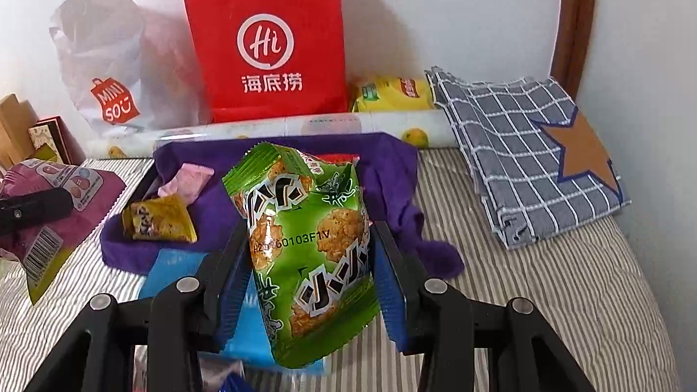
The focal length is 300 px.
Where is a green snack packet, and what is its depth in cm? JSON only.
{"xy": [301, 206], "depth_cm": 9.5}
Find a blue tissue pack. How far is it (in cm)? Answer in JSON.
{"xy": [250, 345], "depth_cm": 16.6}
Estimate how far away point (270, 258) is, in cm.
9.1
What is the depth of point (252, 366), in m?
0.18
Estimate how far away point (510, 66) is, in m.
0.49
